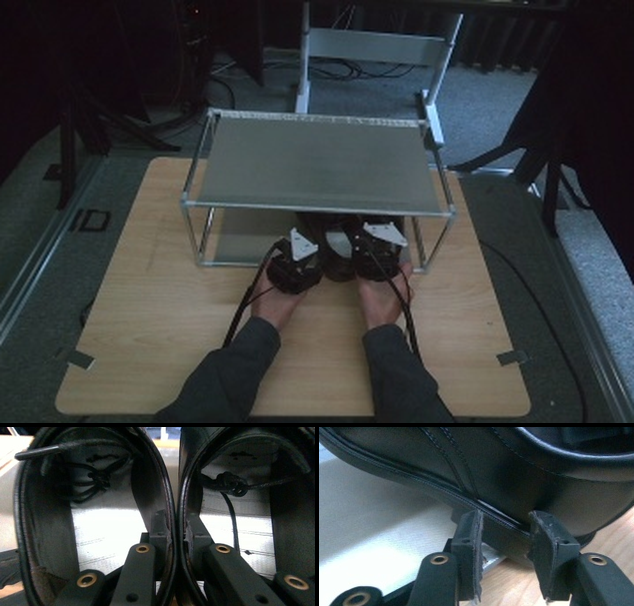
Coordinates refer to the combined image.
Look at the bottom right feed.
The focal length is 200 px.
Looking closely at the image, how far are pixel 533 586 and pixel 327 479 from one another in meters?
0.239

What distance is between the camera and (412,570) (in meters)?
0.156

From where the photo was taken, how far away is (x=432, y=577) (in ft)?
0.208

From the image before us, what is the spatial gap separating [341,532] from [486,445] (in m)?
0.152

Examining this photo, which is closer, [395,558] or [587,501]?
[587,501]

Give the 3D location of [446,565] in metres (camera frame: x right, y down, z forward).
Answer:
(-0.010, 0.017, 0.069)

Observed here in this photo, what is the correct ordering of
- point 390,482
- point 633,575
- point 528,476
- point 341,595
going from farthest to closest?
1. point 390,482
2. point 633,575
3. point 528,476
4. point 341,595

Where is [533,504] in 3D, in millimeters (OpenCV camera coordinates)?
(29, -6, 102)

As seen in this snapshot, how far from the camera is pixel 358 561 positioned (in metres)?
0.163

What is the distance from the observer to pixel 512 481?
11.4 centimetres

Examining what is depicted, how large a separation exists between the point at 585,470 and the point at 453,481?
6.8cm

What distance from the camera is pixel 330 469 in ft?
0.788

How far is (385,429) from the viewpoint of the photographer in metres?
0.126

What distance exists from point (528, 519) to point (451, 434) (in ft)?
0.205

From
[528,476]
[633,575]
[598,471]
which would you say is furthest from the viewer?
[633,575]

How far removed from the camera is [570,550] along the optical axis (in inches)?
2.81

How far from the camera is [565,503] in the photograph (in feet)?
0.345

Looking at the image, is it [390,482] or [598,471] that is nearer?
[598,471]

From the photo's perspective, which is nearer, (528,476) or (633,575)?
(528,476)

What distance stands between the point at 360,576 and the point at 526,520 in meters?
0.129

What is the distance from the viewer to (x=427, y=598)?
2.17 inches

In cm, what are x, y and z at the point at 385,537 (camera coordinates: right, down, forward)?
(-7.8, 1.8, 17.7)

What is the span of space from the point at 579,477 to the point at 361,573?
0.160 meters
